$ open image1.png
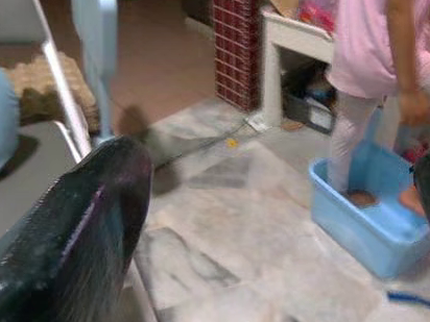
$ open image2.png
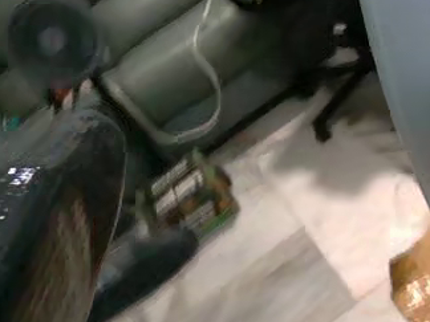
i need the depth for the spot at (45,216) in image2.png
68 mm from the camera.
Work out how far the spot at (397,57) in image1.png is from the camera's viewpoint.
It's about 764 mm away.
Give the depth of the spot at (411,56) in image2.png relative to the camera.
About 90 mm.
